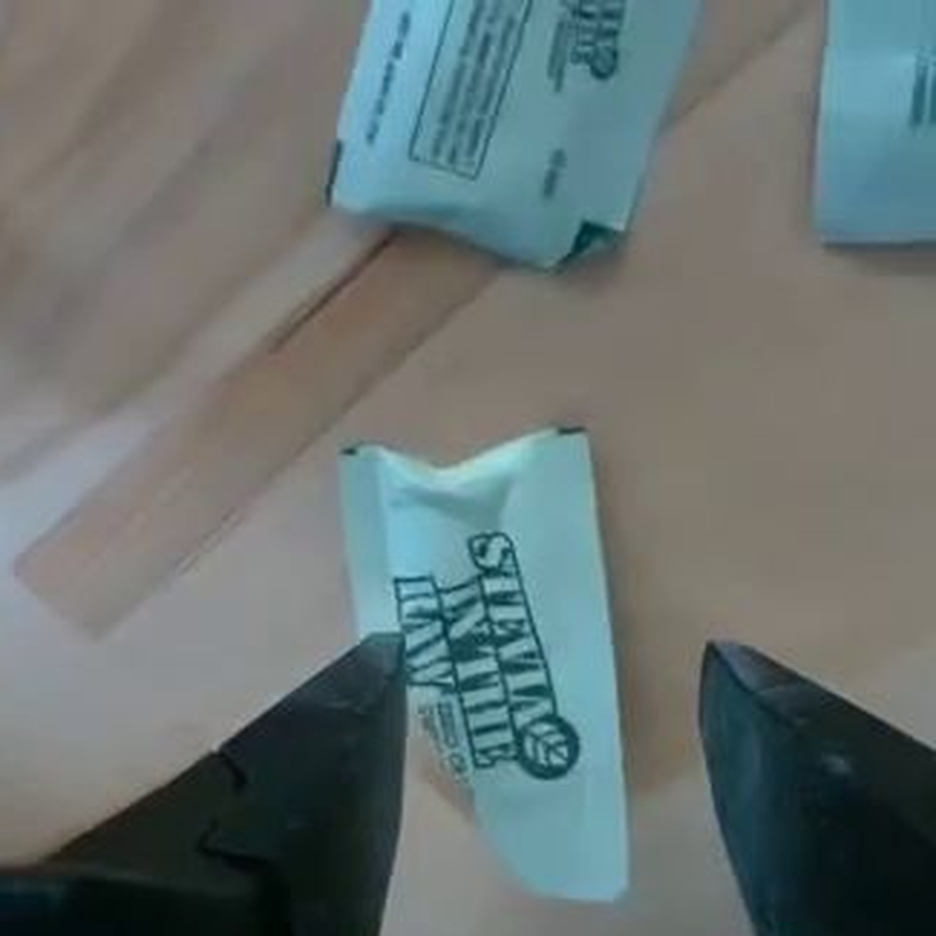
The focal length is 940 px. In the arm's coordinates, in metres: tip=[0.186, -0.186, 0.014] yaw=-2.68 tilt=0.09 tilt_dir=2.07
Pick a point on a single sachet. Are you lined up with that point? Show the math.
Single sachet: pixel (505, 660)
Where the gripper would land: (561, 641)
Gap right in the image ≈ -0.007 m
Gap up in the image ≈ -0.003 m
Image right, in the arm's axes = (cos(yaw), sin(yaw)) = (cos(-2.68), sin(-2.68)) = (-0.895, -0.445)
Image up, in the arm's axes = (-sin(yaw), cos(yaw)) = (0.445, -0.895)
Move = gap right × image right + gap up × image up = -0.007 × (-0.895, -0.445) + (-0.003) × (0.445, -0.895) = (0.005, 0.006) m
New position = tip + move = (0.186, -0.186) + (0.005, 0.006) = (0.191, -0.180) m
Distance to move = √(0.005² + 0.006²) = 0.008 m
Lined up (within 0.02 m)? 0.008 < 0.02, so yes
